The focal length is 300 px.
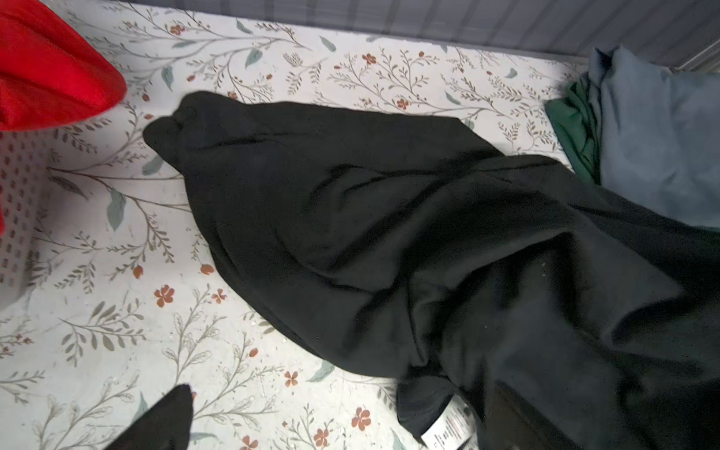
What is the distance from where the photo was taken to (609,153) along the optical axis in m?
0.39

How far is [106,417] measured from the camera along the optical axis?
20.8 centimetres

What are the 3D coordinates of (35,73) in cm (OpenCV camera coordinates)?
(-20.5, -8.9, 17.4)

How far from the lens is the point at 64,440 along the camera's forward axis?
7.78 inches

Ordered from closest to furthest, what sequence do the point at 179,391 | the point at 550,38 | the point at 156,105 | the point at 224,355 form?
1. the point at 179,391
2. the point at 224,355
3. the point at 156,105
4. the point at 550,38

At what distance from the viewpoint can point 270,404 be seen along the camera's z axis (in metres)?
0.24

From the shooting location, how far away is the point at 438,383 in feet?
0.80

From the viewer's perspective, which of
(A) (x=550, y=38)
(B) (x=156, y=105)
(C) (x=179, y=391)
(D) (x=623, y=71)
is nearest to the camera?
(C) (x=179, y=391)

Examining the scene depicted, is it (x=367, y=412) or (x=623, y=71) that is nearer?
(x=367, y=412)

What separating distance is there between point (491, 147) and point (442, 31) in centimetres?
21.0

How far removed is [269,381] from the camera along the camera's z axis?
246 mm

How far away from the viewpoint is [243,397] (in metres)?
0.24

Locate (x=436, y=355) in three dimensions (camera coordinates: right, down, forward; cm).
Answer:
(6.4, 10.4, 25.7)

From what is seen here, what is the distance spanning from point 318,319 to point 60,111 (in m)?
0.22

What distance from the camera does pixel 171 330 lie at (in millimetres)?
240

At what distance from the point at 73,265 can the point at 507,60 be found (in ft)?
1.91

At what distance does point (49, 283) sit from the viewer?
22.7cm

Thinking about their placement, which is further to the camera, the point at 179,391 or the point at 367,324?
the point at 367,324

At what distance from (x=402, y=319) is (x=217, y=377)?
165mm

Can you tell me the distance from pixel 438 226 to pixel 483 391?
13.8 cm

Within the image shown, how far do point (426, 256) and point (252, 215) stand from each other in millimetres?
168

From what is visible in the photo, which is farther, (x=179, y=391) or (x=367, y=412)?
(x=367, y=412)

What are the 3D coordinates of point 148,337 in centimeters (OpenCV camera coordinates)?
(-17.6, 8.8, 23.3)
